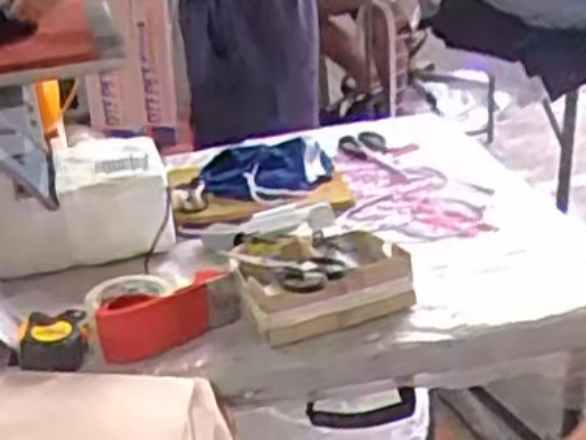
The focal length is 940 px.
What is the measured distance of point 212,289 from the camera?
3.439 ft

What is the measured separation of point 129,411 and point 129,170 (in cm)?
39.2

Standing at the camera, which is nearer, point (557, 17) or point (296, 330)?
point (296, 330)

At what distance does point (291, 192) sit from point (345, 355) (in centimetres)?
38.1

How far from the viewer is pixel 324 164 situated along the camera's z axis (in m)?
1.404

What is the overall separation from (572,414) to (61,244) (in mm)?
689

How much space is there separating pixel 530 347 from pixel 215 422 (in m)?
0.368

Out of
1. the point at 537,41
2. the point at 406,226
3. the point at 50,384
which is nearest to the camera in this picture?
the point at 50,384

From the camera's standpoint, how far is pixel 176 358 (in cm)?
100.3

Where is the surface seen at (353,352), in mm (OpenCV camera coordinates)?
(64, 143, 1024)

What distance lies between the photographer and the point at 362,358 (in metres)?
1.024

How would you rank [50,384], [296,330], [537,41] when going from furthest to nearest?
[537,41] > [296,330] > [50,384]

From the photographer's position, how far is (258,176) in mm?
1355

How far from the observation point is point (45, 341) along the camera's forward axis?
3.221 feet

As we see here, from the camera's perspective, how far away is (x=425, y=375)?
1.054 m

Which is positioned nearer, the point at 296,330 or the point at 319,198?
the point at 296,330

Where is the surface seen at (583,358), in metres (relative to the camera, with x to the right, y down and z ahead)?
(0.323, 0.156, 1.098)

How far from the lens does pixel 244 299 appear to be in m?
1.030

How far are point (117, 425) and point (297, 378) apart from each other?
0.221 meters

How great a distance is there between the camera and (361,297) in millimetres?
1041

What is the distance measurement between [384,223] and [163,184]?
1.004 ft

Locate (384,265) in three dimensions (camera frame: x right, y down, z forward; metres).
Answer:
(0.099, 0.050, 1.045)

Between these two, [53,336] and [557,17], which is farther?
[557,17]
